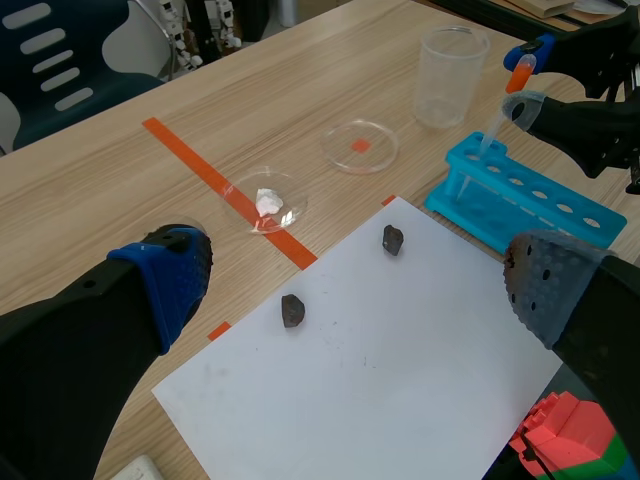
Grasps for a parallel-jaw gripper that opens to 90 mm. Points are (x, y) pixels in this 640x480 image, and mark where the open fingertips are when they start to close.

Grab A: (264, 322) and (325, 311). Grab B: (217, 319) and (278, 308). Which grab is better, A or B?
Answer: A

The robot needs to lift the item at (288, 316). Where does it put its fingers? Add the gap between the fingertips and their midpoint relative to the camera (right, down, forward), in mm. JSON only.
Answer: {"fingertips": [[271, 317], [317, 310]], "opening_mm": 40, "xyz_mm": [-25, 57, 336]}

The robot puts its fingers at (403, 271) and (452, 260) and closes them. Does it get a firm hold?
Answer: No

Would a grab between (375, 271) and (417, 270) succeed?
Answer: No

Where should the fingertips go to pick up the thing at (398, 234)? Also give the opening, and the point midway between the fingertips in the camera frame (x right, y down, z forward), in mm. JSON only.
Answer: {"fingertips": [[371, 245], [412, 243]], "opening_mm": 39, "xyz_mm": [66, -2, 378]}

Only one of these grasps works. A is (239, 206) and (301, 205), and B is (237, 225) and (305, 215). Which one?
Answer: A

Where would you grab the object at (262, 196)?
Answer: [[247, 209], [292, 201]]

